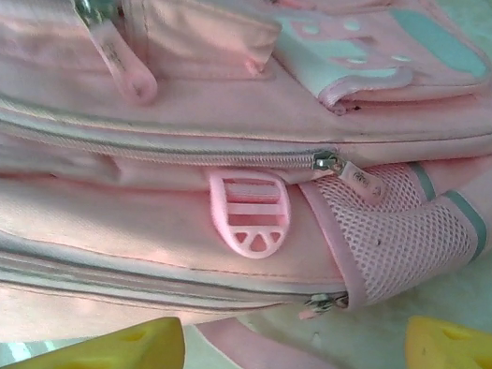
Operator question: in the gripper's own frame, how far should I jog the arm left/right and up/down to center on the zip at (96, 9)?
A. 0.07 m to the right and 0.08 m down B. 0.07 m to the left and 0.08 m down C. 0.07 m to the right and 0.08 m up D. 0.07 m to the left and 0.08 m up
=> D. 0.07 m to the left and 0.08 m up
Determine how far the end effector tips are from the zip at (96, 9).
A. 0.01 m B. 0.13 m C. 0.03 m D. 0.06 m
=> B. 0.13 m
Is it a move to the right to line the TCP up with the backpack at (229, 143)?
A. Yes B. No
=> B. No
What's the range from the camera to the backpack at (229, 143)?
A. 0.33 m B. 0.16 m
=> B. 0.16 m
